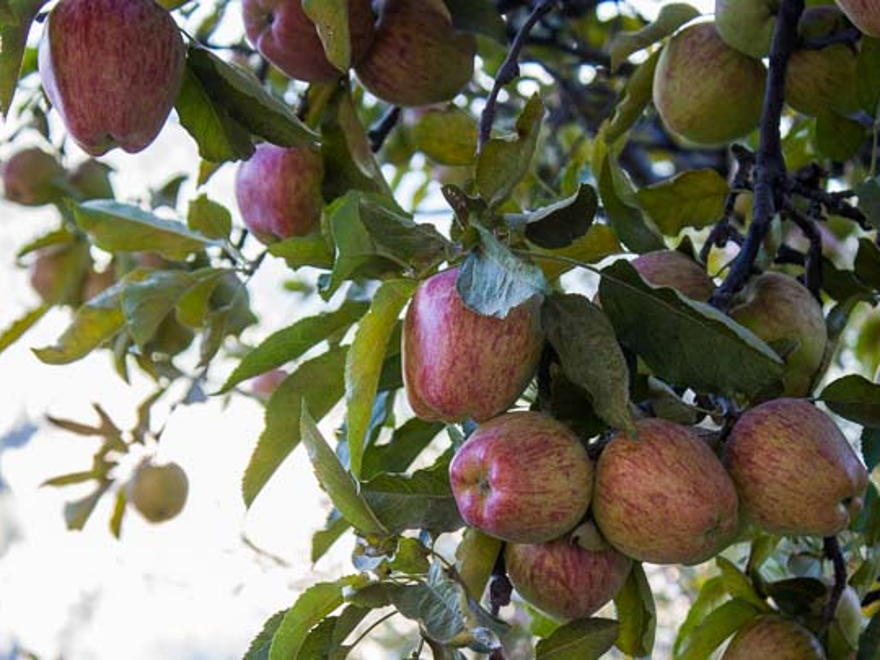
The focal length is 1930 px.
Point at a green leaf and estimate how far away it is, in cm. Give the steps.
Pixel: (370, 362)
Edges: (351, 471), (391, 281)
Span in the image = √((391 − 351)² + (471 − 281)²) = 194 px
Actual span ≈ 10.0 cm
Distance from the camera = focal length × actual span / span in the image = 1930 × 10.0 / 194 = 99.5 cm
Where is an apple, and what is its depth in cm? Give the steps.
Pixel: (465, 354)
Edges: (404, 325), (527, 383)
Span in the image = √((527 − 404)² + (383 − 325)²) = 136 px
Actual span ≈ 6.8 cm
Distance from the camera = focal length × actual span / span in the image = 1930 × 6.8 / 136 = 96.5 cm
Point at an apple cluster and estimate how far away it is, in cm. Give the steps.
Pixel: (628, 470)
Edges: (413, 408), (866, 473)
Span in the image = √((866 − 413)² + (473 − 408)²) = 458 px
Actual span ≈ 22.9 cm
Distance from the camera = focal length × actual span / span in the image = 1930 × 22.9 / 458 = 96.5 cm
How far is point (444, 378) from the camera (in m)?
0.966
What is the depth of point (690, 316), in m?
0.992
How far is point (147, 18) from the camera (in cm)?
104.0
